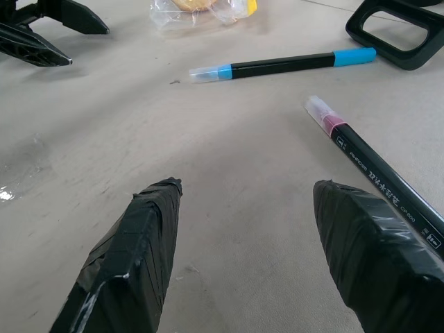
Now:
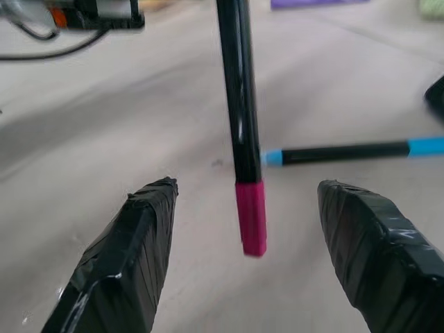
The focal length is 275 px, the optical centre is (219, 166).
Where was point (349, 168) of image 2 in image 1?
[288, 77]
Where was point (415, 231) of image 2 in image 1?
on the gripper
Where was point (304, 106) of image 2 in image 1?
[251, 43]
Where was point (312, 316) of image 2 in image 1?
[256, 161]
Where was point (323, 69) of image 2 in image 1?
[267, 21]
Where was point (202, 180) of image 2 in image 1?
[161, 92]
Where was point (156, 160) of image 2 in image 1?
[118, 84]
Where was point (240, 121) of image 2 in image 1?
moved
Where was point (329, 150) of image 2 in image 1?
[270, 64]
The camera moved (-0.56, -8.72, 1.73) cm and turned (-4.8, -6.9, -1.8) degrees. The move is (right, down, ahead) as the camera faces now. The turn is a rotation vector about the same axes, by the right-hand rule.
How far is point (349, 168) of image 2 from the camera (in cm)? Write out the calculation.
Match in image 1: (288, 77)
Lens distortion: small
Corrected for the turn = (288, 77) rotated by (4.8, 6.9, 1.8) degrees = (331, 49)
Shift in y = 49 - 168 = -119 px
Pixels from centre = 49 - 166 = -117 px
Depth = (focal length * move down - pixels from centre * move ahead) / shift = (275 * (-8.72) - (-117) * 1.73) / (-119) = (-2398 - (-202.41)) / (-119) = -2195.59 / (-119) = 18.5 cm
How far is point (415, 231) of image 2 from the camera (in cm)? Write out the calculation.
Match in image 1: it moves with the camera, so can't triangulate
Depth: about 6.1 cm
